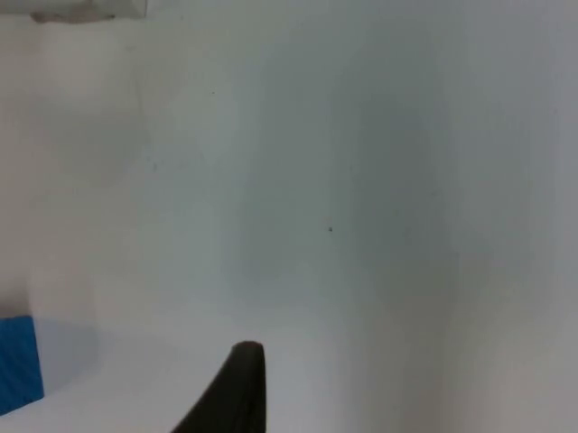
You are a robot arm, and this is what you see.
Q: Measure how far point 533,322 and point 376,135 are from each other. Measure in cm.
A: Straight line: 14.0 cm.
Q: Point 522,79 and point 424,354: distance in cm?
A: I get 17.2 cm.
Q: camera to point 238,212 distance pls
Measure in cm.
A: Roughly 33.3 cm from the viewpoint.
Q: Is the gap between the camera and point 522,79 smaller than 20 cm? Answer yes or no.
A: No.
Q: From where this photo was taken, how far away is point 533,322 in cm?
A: Roughly 31.3 cm from the viewpoint.
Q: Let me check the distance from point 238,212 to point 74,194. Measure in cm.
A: Roughly 10.3 cm in a straight line.
